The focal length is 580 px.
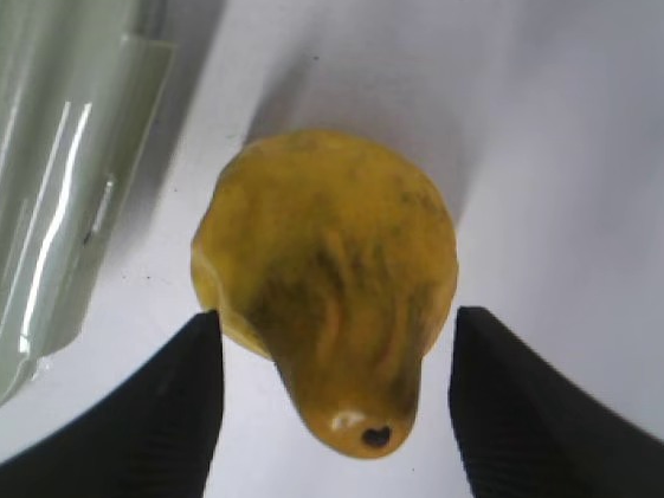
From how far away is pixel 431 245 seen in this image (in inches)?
5.62

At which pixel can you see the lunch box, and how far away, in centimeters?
[43, 142], 12.6 centimeters

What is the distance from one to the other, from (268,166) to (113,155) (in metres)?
0.04

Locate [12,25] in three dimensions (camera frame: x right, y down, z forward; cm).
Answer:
(-6.4, -4.5, 11.7)

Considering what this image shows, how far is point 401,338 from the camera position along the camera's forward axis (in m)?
0.12

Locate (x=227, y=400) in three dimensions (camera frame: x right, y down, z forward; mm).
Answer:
(-38, 55, 215)

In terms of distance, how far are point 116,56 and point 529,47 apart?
11.6 centimetres

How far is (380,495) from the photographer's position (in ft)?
0.74

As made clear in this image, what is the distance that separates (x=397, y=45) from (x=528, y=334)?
10.6cm

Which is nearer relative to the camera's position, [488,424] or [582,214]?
[488,424]

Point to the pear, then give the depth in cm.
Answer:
(328, 285), 12.6 cm

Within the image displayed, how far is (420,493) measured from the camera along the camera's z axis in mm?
224

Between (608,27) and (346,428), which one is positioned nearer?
(346,428)

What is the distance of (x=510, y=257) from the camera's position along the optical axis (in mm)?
191

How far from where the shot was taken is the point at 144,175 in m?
0.19

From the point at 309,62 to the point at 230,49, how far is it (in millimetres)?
24

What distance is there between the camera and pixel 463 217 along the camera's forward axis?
0.616 ft

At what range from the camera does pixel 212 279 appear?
5.68 inches

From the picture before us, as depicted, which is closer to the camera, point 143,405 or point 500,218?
point 143,405
